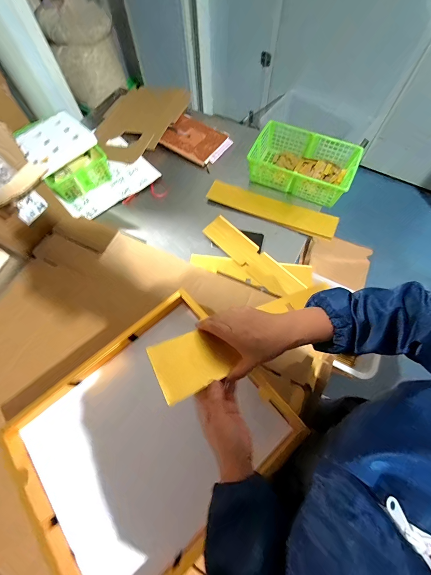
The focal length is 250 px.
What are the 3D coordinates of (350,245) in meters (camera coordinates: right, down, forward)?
(0.806, -0.248, 1.504)

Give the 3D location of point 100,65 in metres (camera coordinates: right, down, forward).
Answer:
(-0.820, -1.575, 1.792)

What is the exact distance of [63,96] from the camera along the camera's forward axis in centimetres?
107.0

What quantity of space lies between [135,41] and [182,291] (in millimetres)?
2184

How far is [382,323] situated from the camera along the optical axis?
1.174 feet

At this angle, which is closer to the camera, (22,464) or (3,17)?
(22,464)

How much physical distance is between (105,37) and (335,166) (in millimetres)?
1946

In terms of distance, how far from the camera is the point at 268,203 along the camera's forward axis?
2.753 feet

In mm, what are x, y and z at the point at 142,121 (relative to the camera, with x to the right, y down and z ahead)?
(-298, -680, 1036)

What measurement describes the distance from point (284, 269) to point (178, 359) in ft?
1.59

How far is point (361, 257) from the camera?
4.976 ft

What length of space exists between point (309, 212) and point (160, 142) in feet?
2.00

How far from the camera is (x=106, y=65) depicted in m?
1.83

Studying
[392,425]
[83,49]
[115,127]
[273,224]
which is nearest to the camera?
[392,425]

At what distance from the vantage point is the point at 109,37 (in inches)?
69.57

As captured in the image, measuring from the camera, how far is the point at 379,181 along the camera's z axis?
1.65 metres

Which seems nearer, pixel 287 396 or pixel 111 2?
pixel 287 396

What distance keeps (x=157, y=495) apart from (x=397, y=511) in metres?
0.41

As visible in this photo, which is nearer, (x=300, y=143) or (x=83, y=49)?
(x=300, y=143)

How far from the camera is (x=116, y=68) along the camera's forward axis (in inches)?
74.92

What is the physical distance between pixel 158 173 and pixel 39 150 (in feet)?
1.21

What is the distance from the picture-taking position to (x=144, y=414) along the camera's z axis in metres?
0.51

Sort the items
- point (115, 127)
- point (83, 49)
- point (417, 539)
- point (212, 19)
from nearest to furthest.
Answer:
point (417, 539), point (115, 127), point (212, 19), point (83, 49)
